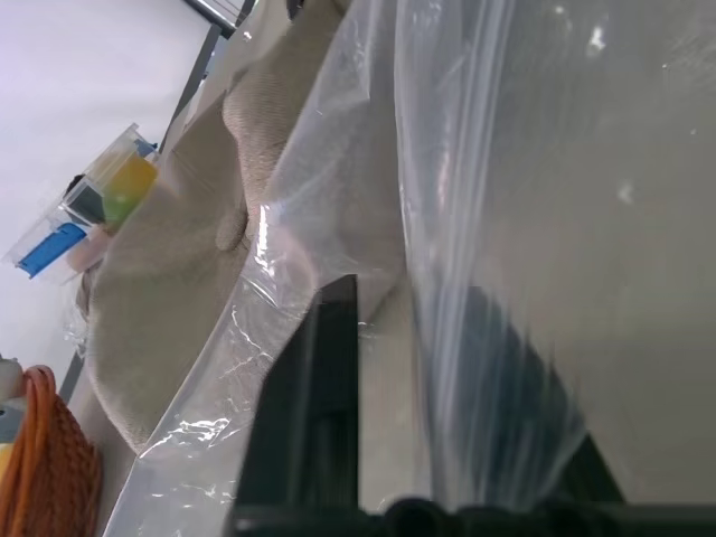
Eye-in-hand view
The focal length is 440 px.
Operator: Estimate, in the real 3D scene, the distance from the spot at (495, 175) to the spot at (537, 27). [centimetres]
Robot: 5.3
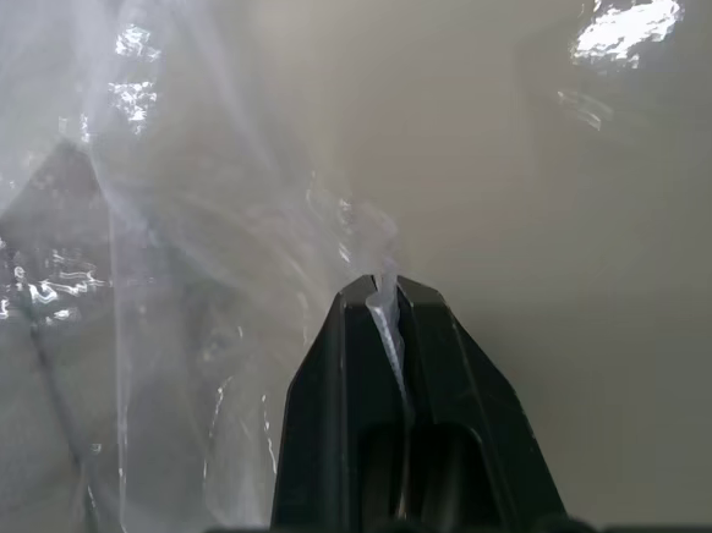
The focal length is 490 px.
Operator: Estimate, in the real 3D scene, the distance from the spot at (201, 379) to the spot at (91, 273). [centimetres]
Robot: 5.0
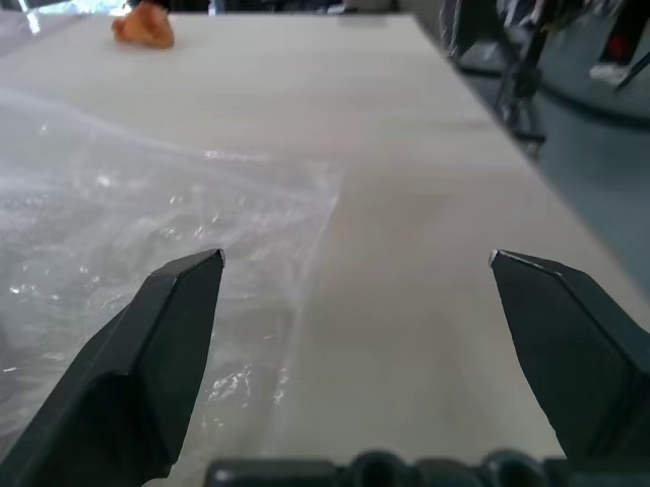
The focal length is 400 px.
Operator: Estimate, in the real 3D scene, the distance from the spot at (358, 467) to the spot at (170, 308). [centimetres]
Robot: 3.9
